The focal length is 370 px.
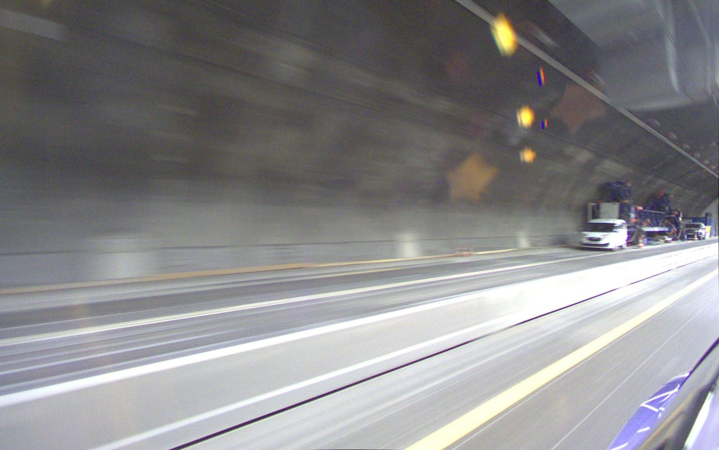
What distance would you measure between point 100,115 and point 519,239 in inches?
785

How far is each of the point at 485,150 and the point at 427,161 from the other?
349 cm

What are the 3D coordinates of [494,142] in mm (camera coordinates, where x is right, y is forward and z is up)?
(6285, 16648, 3355)

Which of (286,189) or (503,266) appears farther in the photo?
(503,266)

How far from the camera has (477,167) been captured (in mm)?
17192

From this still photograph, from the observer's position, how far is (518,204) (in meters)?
21.0

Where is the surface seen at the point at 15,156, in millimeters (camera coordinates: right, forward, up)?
(-6750, 7394, 1237)

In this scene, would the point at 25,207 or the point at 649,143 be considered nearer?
the point at 25,207

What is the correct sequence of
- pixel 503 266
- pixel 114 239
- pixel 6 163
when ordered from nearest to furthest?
pixel 6 163 → pixel 114 239 → pixel 503 266

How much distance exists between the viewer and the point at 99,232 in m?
8.45

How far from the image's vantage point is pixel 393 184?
1431cm

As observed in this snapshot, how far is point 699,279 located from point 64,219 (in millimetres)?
15865

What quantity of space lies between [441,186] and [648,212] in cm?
2460

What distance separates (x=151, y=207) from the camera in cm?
912

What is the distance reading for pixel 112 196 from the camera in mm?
8587

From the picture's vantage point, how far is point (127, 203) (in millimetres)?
8790

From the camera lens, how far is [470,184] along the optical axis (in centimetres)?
1749

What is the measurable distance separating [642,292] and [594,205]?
943 inches

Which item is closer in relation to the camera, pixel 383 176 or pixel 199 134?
pixel 199 134

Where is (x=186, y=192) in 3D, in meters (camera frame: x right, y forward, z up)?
(-4.36, 9.64, 0.71)

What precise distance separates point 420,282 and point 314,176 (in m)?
4.91

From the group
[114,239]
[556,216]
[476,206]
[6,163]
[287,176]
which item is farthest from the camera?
[556,216]

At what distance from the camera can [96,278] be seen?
8.25 meters
